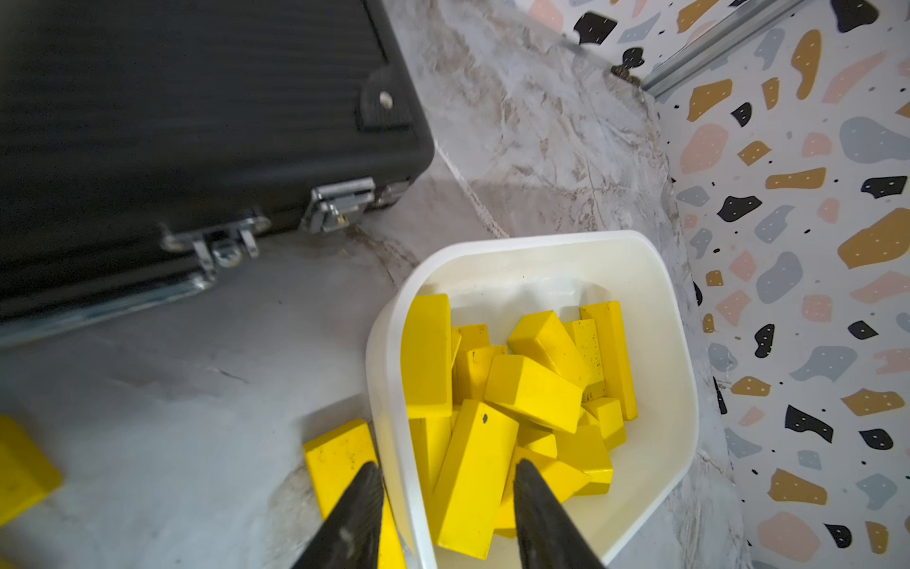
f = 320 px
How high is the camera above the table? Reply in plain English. It's 18.0 centimetres up.
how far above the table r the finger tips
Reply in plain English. I'd estimate 9.3 centimetres.
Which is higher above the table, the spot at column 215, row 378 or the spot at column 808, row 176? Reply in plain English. The spot at column 808, row 176 is higher.
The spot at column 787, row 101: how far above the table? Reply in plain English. Its height is 11.4 centimetres.
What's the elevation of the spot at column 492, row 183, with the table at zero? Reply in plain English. It's 0.0 centimetres up.
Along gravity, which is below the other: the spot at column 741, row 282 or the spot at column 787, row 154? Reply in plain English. It's the spot at column 741, row 282.
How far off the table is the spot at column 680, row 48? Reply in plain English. It's 3.7 centimetres up.
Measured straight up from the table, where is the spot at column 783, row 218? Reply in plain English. Its height is 8.8 centimetres.
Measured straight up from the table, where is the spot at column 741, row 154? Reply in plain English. It's 6.4 centimetres up.
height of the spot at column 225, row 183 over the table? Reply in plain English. It's 6.0 centimetres up.
